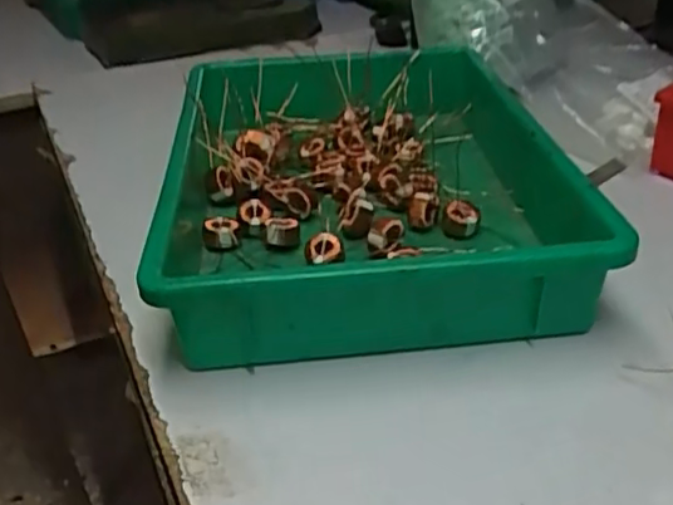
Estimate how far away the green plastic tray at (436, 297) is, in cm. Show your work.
Edges: (137, 276), (638, 235)
True size ≈ 35.7 cm
Apparent size = √((638 - 137)² + (276 - 235)²) = 503 px
Focal length ≈ 740 px
Distance = focal length × true size / apparent size = 740 × 35.7 / 503 = 52.5 cm
